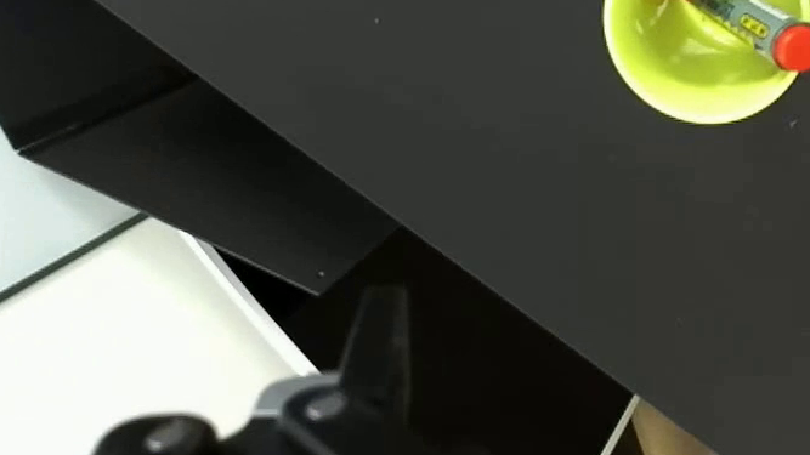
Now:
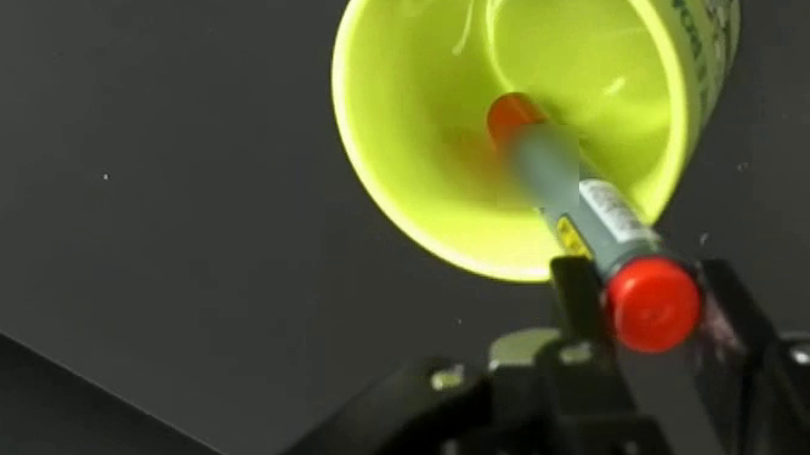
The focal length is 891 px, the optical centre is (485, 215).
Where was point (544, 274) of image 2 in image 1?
[706, 118]
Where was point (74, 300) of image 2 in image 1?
[327, 103]
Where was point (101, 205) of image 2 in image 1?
[367, 38]
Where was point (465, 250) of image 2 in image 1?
[661, 98]
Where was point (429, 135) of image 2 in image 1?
[645, 28]
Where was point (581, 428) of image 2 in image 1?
on the gripper
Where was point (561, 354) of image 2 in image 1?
on the gripper
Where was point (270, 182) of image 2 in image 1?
[499, 41]
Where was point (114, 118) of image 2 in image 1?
out of view
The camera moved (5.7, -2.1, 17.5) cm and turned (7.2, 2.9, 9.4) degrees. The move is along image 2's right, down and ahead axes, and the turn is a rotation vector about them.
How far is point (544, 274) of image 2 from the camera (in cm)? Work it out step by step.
Match in image 1: (706, 118)
Lens distortion: small
Corrected for the turn = (706, 118) rotated by (-7.2, -2.9, -9.4) degrees = (648, 200)
Disparity in x = 648 - 544 = 104 px
Pixels from centre = 648 - 485 = 163 px
Depth = (focal length * move right - pixels from centre * move ahead) / disparity = (891 * 5.7 - 163 * 17.5) / 104 = (5078.7 - 2852.5) / 104 = 2226.2 / 104 = 21.4 cm
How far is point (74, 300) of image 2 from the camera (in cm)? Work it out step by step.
Match in image 1: (327, 103)
Lens distortion: small
Corrected for the turn = (327, 103) rotated by (-7.2, -2.9, -9.4) degrees = (274, 246)
Disparity in x = 274 - 74 = 200 px
Pixels from centre = 274 - 485 = -211 px
Depth = (focal length * move right - pixels from centre * move ahead) / disparity = (891 * 5.7 - (-211) * 17.5) / 200 = (5078.7 - (-3692.5)) / 200 = 8771.2 / 200 = 43.9 cm
